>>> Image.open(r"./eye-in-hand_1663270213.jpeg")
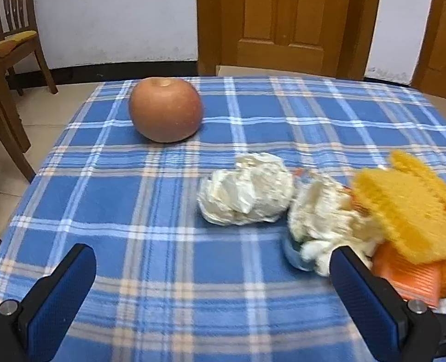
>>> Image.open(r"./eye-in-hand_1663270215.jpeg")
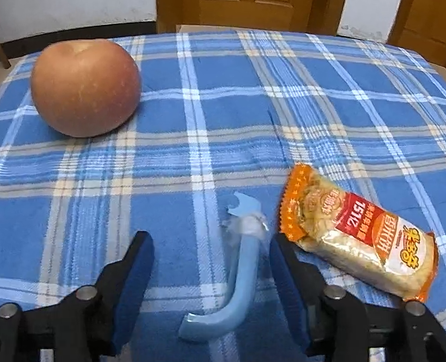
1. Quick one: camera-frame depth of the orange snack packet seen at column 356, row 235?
About 12.4 cm.
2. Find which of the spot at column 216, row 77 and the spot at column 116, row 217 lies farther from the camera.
The spot at column 216, row 77.
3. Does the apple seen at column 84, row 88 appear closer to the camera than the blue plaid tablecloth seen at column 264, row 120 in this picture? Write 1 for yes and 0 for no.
1
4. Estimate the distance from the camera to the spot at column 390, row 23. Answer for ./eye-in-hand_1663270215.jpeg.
About 124.1 cm.
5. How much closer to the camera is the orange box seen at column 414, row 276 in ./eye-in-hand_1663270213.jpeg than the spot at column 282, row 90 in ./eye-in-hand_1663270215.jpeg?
8.9 cm.
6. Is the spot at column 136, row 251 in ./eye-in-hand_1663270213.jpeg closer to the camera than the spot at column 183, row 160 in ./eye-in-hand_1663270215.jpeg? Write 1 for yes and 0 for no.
0
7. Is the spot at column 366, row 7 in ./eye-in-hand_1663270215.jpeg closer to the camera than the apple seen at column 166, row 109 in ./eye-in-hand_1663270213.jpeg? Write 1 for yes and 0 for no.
0
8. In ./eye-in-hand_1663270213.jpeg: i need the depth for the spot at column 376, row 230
About 15.3 cm.
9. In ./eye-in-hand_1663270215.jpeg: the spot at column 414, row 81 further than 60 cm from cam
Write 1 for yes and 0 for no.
0
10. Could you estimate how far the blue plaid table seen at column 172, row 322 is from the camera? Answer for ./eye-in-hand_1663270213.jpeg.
About 16.3 cm.
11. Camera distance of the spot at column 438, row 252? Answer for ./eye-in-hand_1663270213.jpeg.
About 11.7 cm.
